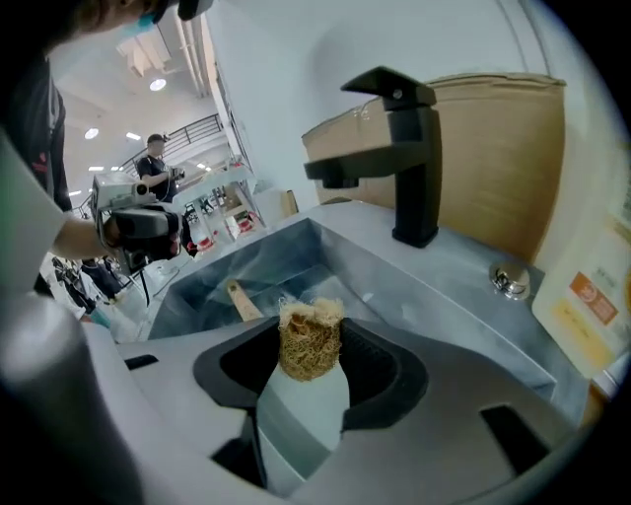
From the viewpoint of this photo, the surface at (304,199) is 29.2 inches away.
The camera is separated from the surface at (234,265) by 11.2 inches.
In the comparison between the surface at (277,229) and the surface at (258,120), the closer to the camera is the surface at (277,229).
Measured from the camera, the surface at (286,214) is 40.1 inches away.
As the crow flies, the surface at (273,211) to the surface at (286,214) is 5.0 inches.
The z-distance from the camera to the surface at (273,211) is 42.3 inches.
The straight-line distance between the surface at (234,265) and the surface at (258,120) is 41.9 inches.
